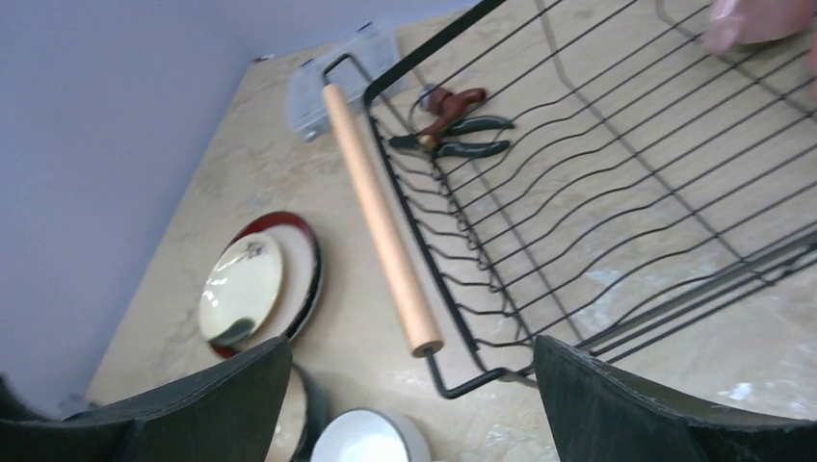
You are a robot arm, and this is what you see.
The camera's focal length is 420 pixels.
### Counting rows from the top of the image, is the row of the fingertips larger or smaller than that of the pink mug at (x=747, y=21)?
larger

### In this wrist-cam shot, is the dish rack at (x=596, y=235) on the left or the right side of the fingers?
right

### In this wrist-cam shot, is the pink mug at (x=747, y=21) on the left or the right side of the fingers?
right

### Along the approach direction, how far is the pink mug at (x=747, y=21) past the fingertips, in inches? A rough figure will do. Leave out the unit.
12

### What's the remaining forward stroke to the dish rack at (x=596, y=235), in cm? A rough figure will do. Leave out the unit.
20

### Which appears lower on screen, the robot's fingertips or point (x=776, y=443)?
point (x=776, y=443)

